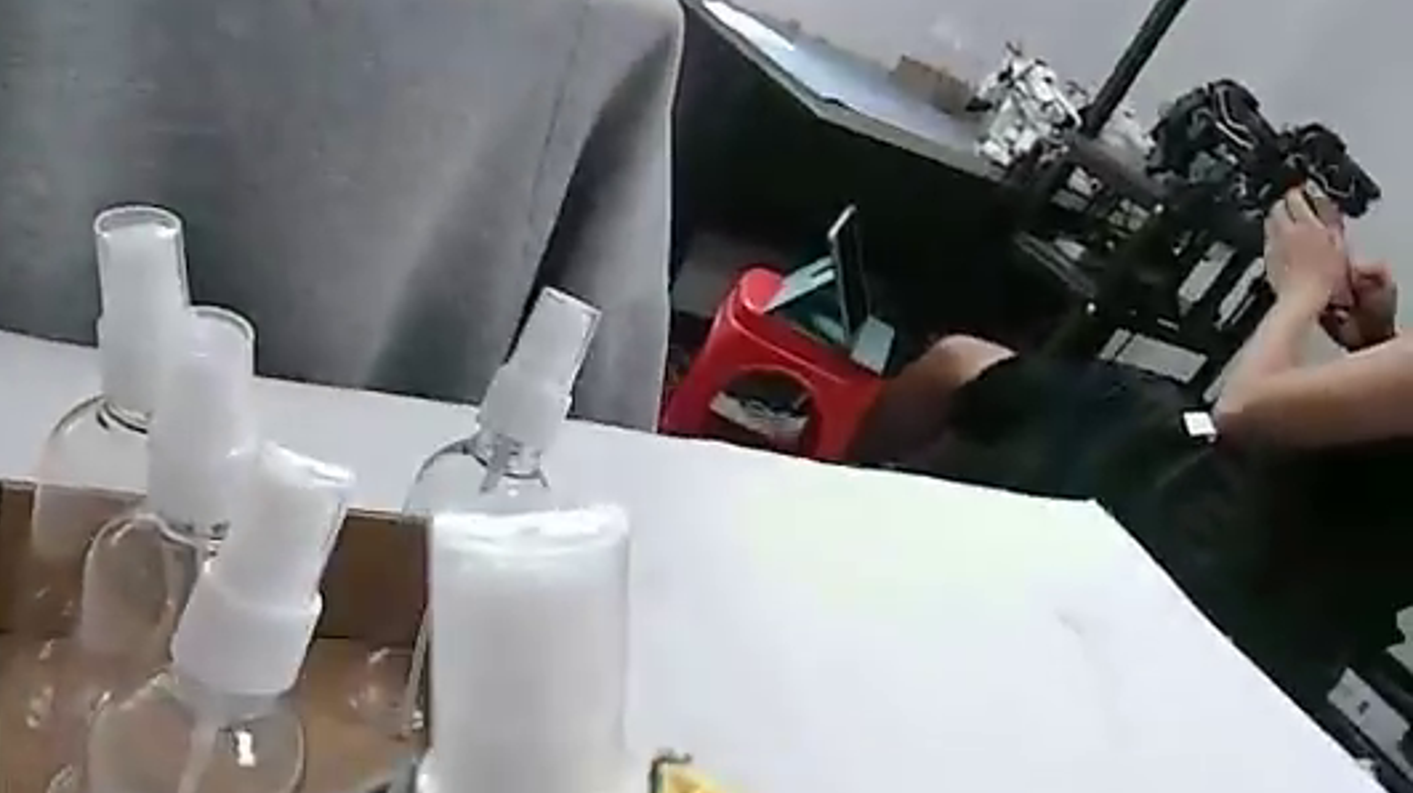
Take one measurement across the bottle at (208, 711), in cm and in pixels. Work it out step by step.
Real size ≈ 3.3 cm
Edges: (130, 694), (301, 732)
Size in pixels = √((301 − 130)² + (732 − 694)²) = 175 px
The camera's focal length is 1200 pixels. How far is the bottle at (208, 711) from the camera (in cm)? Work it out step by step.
Distance from the camera = focal length × real size ÷ size in pixels = 1200 × 3.3 ÷ 175 = 22.6 cm
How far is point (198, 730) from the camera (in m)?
0.223
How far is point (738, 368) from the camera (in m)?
1.778
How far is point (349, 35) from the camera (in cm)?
48.4
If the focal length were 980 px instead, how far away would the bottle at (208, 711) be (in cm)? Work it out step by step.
Distance from the camera = focal length × real size ÷ size in pixels = 980 × 3.3 ÷ 175 = 18.5 cm
